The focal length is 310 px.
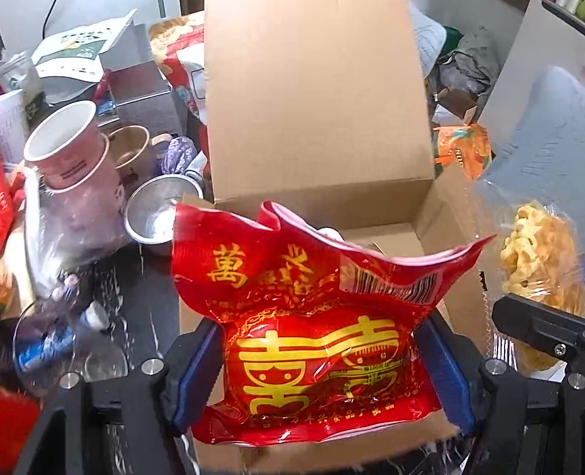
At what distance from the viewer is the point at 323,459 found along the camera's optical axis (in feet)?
0.598

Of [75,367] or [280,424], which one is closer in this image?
[280,424]

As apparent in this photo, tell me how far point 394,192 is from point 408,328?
24.0 cm

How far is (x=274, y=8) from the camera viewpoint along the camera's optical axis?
249mm

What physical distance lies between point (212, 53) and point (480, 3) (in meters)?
1.975

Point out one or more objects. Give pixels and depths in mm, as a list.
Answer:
- small shiny metal bowl (157,209): 360 mm
- black table (141,285): 331 mm
- open brown cardboard box (317,93): 271 mm

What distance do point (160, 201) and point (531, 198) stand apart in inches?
24.00

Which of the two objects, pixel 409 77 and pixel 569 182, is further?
pixel 569 182

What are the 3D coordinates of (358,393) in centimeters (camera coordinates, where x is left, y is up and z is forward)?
(-2.2, -5.5, 9.6)

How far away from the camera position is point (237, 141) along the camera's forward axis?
272 mm

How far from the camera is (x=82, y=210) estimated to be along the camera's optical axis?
0.248 metres

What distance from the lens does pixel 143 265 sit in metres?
0.344

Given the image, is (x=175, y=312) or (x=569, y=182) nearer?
(x=175, y=312)

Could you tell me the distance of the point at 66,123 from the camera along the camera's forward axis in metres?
0.231

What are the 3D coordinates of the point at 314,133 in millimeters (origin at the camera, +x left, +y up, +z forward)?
(-20, 97, 278)

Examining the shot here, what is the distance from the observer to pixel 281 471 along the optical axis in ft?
0.560

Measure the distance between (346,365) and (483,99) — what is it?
1.856m

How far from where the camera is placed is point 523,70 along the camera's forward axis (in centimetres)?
100.8
